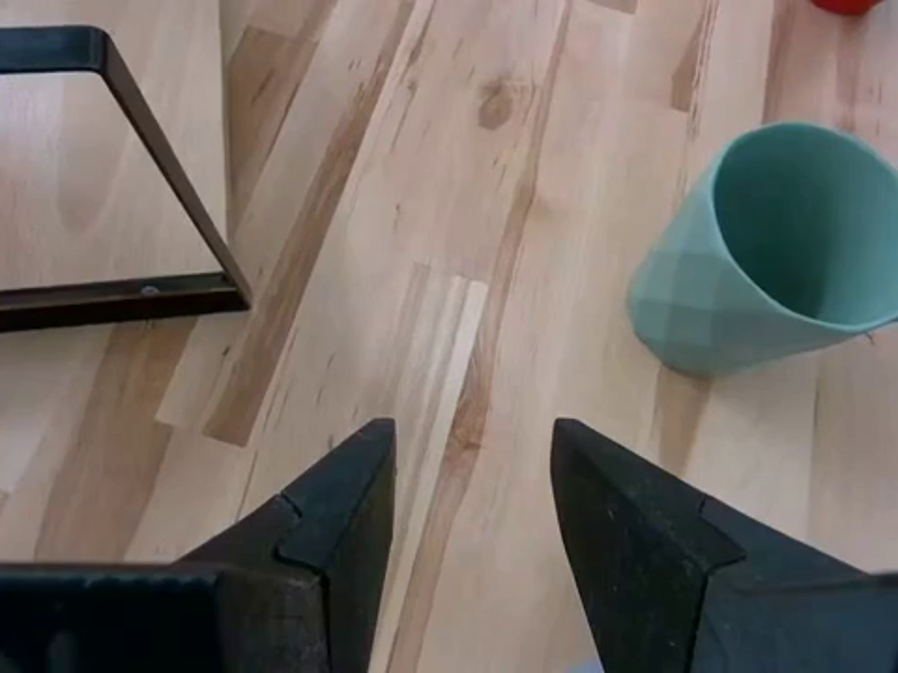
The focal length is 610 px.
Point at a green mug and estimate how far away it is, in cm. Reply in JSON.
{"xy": [786, 264], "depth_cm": 29.0}
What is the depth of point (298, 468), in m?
0.28
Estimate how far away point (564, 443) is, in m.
0.10
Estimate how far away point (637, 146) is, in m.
0.35
